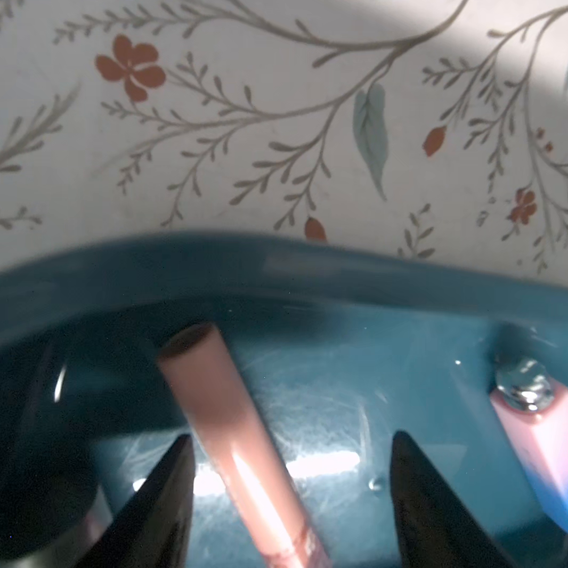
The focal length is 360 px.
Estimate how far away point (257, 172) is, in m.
0.102
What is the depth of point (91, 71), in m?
0.087
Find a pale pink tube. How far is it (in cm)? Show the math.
Pixel: (210, 415)
Edge pixels: (215, 468), (270, 441)
Size in pixels = sqrt((270 - 215)^2 + (468 - 441)^2) = 61 px
Physical size ≈ 1.6 cm
Depth = focal length * physical size / size in pixels = 360 * 1.6 / 61 = 9.4 cm
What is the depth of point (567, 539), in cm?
15.7
